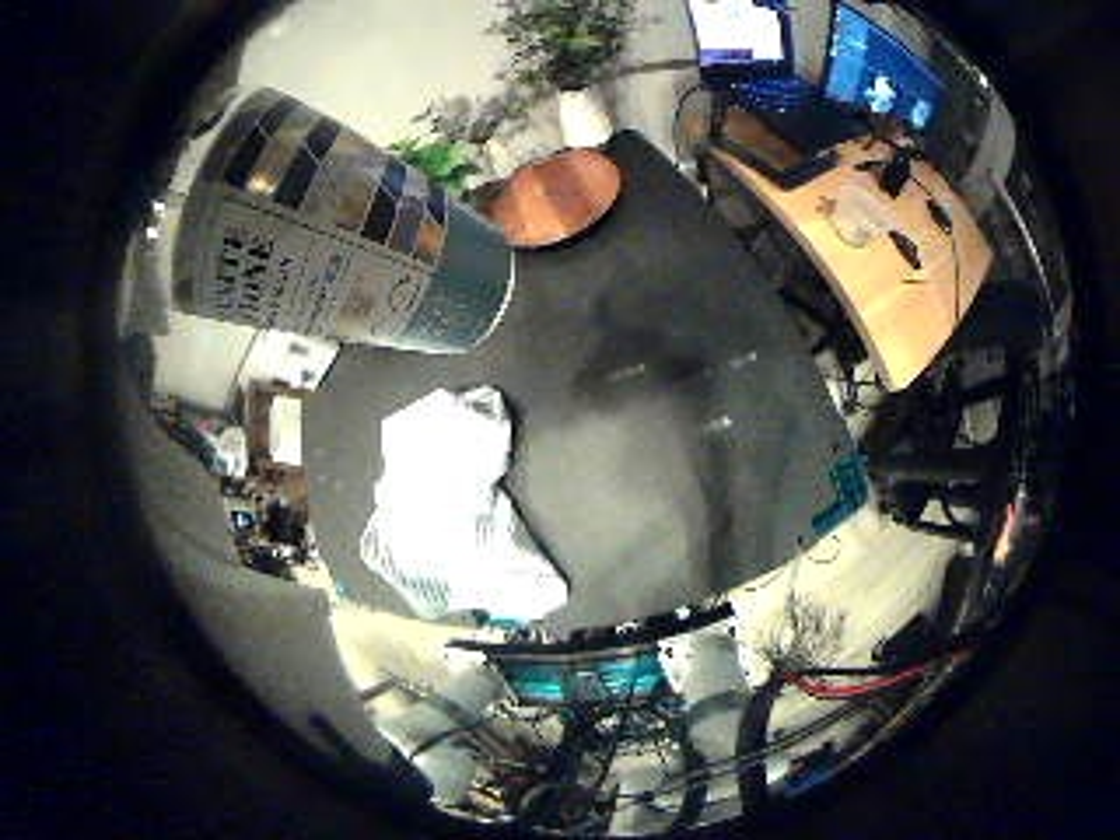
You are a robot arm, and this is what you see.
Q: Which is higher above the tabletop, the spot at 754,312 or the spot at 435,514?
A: The spot at 435,514.
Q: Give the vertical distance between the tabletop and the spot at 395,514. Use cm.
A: 8.2 cm.
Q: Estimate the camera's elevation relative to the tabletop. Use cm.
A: 33.8 cm.
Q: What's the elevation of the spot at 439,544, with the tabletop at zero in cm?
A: 6.0 cm.
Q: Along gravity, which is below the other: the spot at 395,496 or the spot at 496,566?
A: The spot at 496,566.
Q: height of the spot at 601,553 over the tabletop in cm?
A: 0.0 cm.
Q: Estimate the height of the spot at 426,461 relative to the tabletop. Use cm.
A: 7.9 cm.
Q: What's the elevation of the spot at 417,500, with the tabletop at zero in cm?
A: 7.6 cm.
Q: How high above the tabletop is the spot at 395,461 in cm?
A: 8.2 cm.
